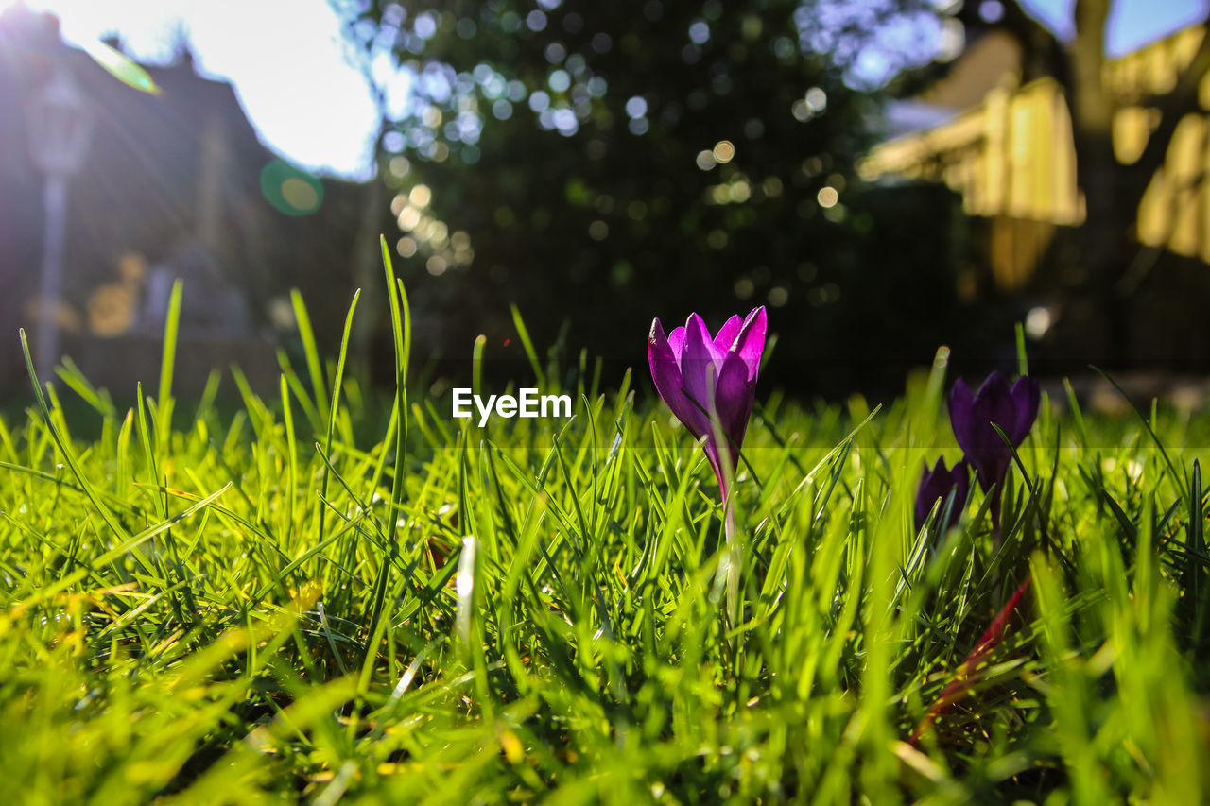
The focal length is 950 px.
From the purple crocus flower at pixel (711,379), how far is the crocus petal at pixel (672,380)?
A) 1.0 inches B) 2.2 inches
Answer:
A
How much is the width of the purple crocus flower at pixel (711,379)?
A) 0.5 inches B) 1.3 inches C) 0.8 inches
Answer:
B
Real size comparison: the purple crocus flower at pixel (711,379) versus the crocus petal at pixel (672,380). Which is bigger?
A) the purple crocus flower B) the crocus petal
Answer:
A
